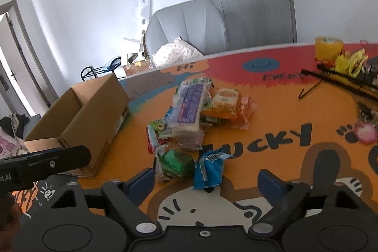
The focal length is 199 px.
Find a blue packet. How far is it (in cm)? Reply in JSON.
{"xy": [208, 170], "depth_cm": 23.3}
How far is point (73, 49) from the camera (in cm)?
207.2
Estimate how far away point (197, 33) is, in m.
1.071
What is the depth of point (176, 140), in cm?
29.7
